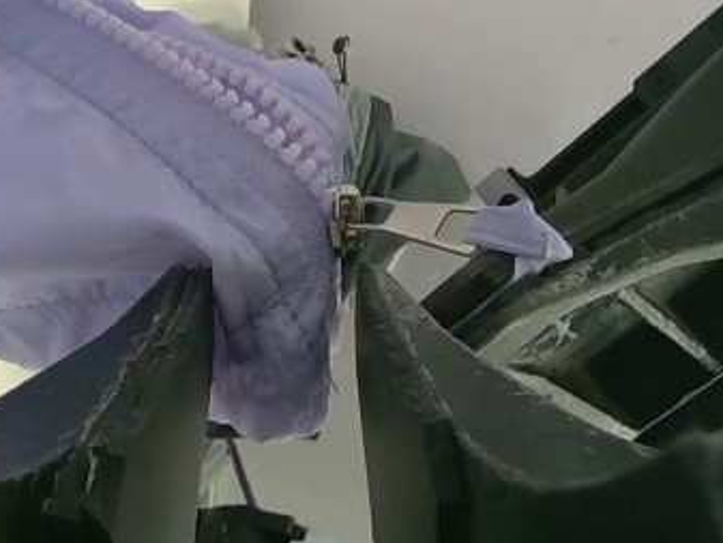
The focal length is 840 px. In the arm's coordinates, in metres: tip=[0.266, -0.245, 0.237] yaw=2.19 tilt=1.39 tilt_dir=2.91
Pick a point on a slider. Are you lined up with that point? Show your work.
Slider: at (346, 219)
Spot straight below the gripper: (282, 282)
Error right in the picture ≈ -0.008 m (measured in the arm's xy plane; from this camera angle, the point appears right of the landing spot)
Error up in the picture ≈ 0.013 m
Picture right, in the arm's axes = (cos(yaw), sin(yaw)) = (cos(2.19), sin(2.19)) = (-0.580, 0.814)
Picture up, in the arm's axes = (-sin(yaw), cos(yaw)) = (-0.814, -0.580)
Move = error right * picture right + error up * picture up = -0.008 * (-0.580, 0.814) + 0.013 * (-0.814, -0.580) = (-0.006, -0.014) m
Target = tip + move = (0.266, -0.245) + (-0.006, -0.014) = (0.260, -0.259) m
Distance to move = sqrt((-0.006)^2 + (-0.014)^2) = 0.015 m
Lined up (within 0.02 m)? 0.015 < 0.02, so yes
